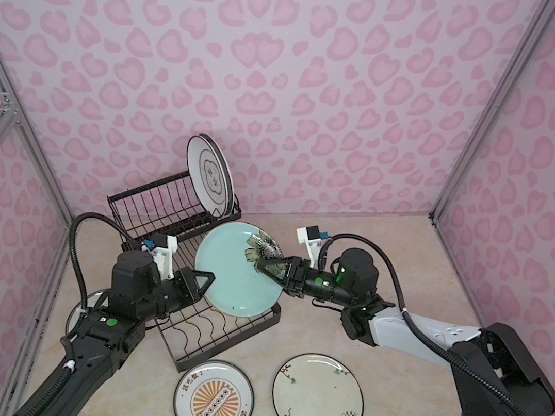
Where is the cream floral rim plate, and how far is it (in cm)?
(317, 399), 86.1 cm
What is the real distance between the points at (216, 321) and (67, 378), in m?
0.523
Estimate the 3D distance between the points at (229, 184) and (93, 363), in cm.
46.7
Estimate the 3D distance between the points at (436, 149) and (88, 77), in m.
0.941
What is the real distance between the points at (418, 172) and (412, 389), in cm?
62.5
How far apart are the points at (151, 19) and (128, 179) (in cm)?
44.8
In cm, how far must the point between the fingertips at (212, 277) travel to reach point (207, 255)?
4.4
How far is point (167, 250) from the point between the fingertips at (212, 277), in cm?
11.3
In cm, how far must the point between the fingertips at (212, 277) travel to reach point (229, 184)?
20.6
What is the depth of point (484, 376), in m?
0.469
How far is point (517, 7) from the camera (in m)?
0.815
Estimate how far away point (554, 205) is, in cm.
84.2
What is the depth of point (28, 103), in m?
0.965
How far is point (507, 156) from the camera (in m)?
0.957
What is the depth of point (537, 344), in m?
0.877
